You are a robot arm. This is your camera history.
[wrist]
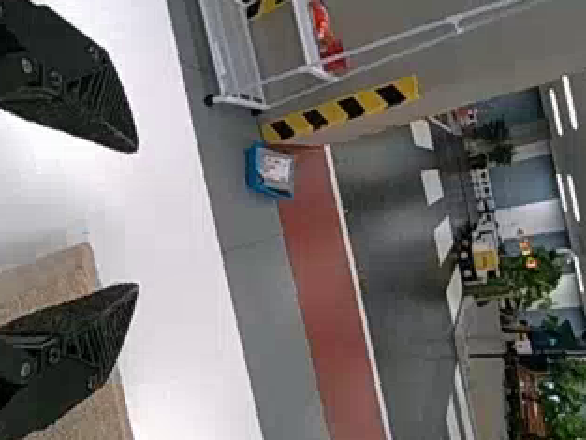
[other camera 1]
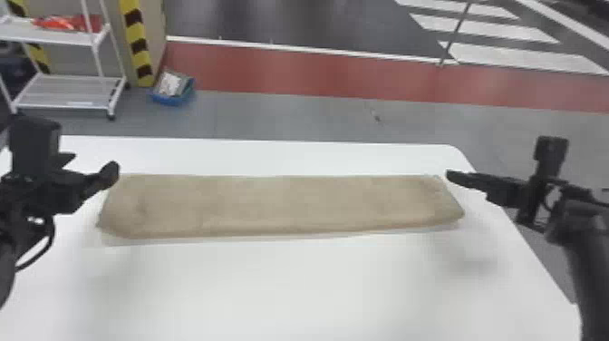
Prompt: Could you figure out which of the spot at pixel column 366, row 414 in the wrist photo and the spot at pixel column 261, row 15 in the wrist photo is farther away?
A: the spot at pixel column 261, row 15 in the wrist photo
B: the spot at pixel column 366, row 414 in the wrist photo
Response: B

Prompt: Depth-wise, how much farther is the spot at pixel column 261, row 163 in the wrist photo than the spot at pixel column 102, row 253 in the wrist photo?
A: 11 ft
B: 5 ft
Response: B

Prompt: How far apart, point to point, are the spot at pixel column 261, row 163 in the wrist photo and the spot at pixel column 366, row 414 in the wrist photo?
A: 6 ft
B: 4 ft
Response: A

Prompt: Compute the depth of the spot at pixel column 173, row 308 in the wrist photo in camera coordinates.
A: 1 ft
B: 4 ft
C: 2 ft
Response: A

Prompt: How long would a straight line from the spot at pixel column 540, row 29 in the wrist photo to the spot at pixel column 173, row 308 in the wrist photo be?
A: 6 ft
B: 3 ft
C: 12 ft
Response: A

